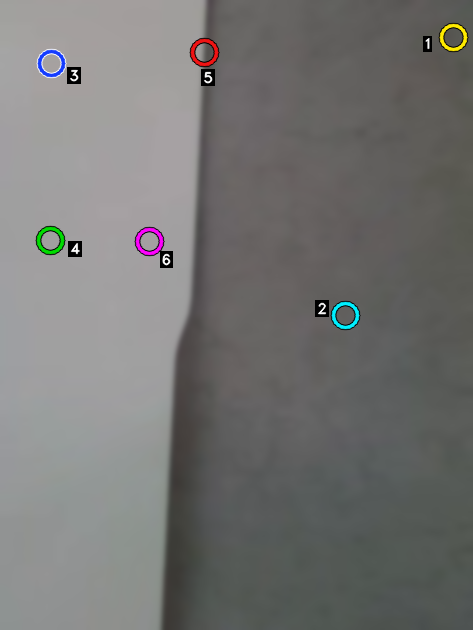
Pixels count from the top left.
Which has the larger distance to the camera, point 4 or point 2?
point 2
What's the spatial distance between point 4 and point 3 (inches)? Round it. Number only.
4
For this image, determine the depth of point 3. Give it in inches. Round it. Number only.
15
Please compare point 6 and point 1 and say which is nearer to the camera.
point 1
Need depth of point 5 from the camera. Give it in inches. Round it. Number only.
20
